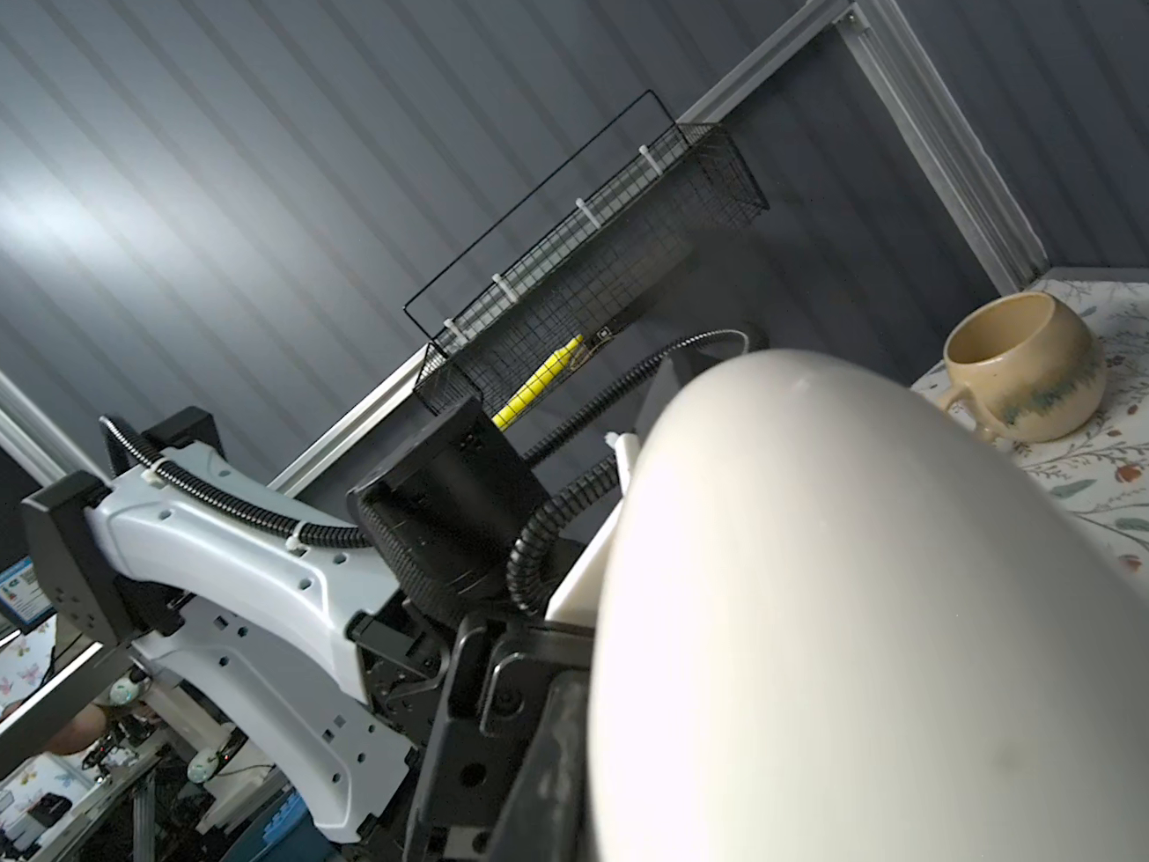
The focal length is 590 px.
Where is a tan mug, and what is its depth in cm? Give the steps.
Location: (1024, 365)
Edges: (1023, 443), (1026, 291)
Apparent size = sqrt((1026 - 1023)^2 + (443 - 291)^2) = 152 px
Physical size: about 11.4 cm
Depth = focal length * physical size / apparent size = 590 * 11.4 / 152 = 44.2 cm
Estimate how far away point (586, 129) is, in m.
0.673
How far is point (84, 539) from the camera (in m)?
0.327
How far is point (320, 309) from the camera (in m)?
0.691
